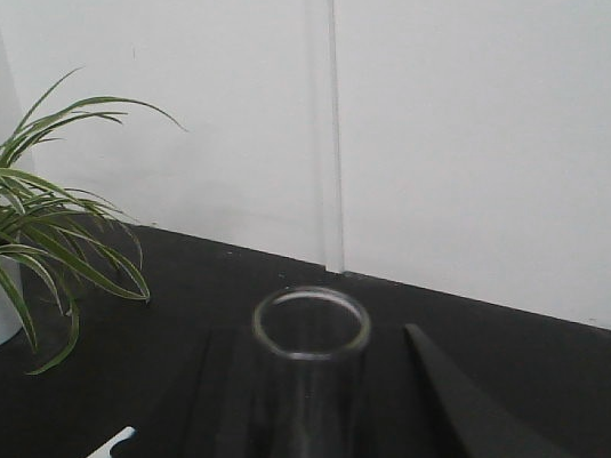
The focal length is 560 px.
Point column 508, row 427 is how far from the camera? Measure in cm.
The depth is 8.1 cm.

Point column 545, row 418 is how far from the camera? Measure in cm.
The depth is 57.6 cm.

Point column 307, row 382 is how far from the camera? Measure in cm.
The depth is 9.0 cm.

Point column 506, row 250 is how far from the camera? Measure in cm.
The depth is 73.9 cm.

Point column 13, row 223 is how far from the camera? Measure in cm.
The depth is 72.9 cm.

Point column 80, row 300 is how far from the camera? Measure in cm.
The depth is 85.3 cm.

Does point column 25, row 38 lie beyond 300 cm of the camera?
no

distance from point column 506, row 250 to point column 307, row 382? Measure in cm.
Somewhere around 70.0 cm.

